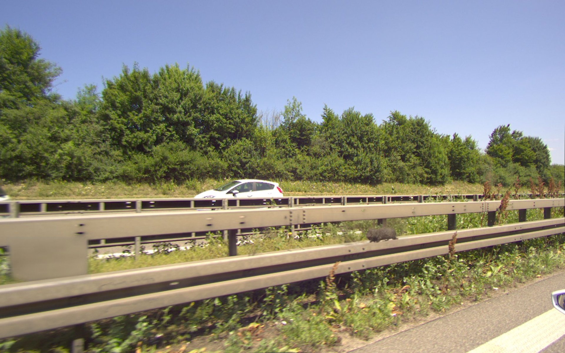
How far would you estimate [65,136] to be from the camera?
21946 millimetres

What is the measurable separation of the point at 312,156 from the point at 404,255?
96.7 feet

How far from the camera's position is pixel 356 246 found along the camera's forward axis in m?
3.41

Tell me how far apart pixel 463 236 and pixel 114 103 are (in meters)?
26.2

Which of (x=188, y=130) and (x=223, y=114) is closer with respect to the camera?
(x=188, y=130)

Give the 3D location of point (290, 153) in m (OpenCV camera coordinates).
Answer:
(0.71, -2.73, 32.33)

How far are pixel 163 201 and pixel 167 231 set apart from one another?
2.37 metres

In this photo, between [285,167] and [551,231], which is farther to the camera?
[285,167]

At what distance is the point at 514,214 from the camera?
647cm

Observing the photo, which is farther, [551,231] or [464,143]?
[464,143]

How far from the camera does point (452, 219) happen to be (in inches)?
208

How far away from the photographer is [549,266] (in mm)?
5032

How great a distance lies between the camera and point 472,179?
162 ft

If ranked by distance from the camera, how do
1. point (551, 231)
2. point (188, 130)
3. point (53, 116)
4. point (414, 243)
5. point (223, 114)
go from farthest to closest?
point (223, 114) → point (188, 130) → point (53, 116) → point (551, 231) → point (414, 243)

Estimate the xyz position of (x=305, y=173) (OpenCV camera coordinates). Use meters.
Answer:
(2.23, -0.52, 31.86)

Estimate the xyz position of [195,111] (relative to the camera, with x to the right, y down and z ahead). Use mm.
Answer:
(-8124, -5867, 26525)

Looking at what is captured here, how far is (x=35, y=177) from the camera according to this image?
5538 mm

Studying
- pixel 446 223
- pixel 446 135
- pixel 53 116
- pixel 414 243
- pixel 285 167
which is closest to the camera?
pixel 414 243

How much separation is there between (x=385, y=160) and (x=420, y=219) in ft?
116

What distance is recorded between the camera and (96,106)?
24.6 metres

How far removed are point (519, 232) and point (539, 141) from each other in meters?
73.8

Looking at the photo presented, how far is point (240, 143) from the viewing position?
27.8 meters

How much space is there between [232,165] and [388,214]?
81.1 feet
